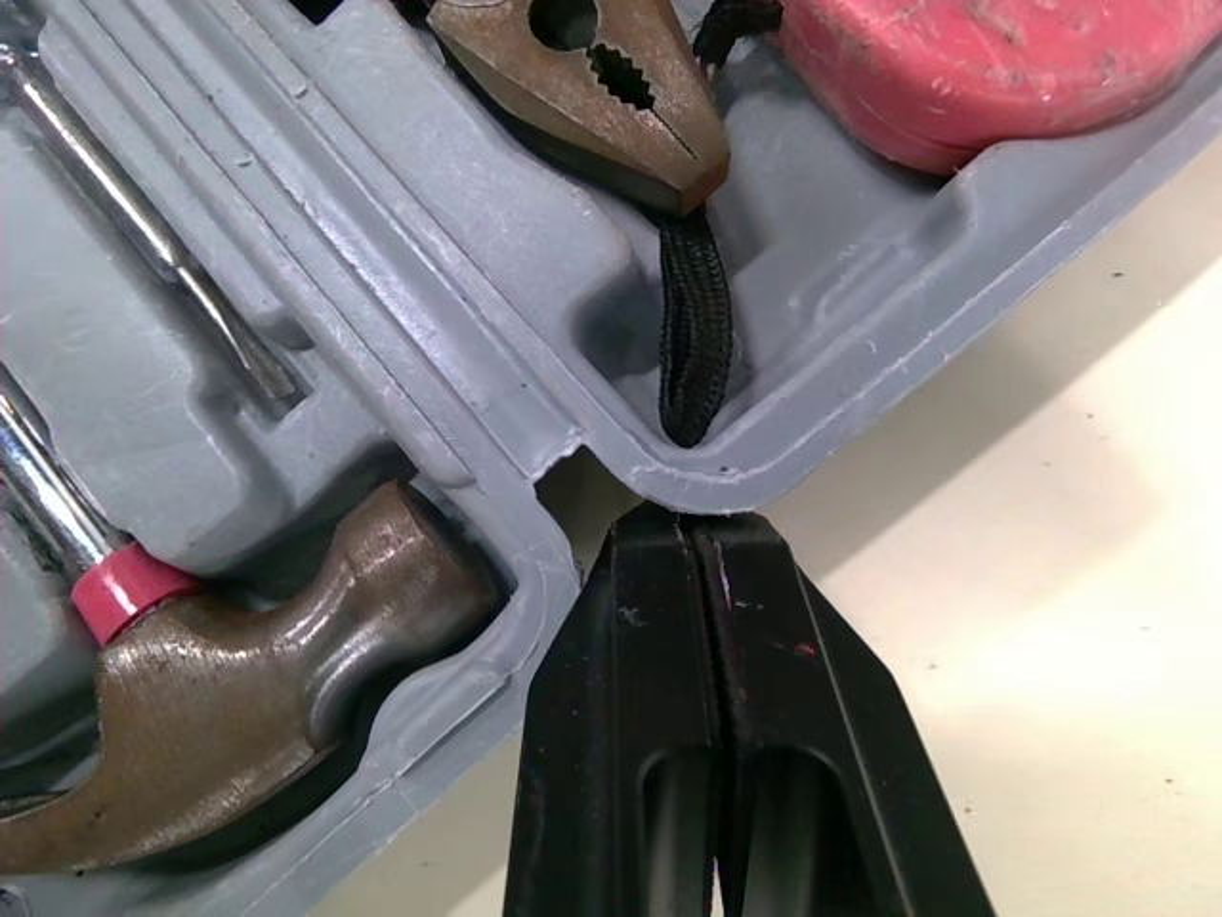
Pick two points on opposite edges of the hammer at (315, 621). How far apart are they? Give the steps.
Real span ≈ 5.2 cm
Edge pixels: (86, 621), (487, 621)
Apparent span = 487 − 86 = 401 px
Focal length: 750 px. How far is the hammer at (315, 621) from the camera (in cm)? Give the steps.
Distance = focal length × real span ÷ apparent span = 750 × 5.2 ÷ 401 = 9.7 cm
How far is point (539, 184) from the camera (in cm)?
9.1
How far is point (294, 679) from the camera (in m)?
0.089
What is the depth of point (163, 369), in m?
0.094
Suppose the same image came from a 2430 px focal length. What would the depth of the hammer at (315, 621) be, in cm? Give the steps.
Distance = focal length × real span ÷ apparent span = 2430 × 5.2 ÷ 401 = 31.5 cm
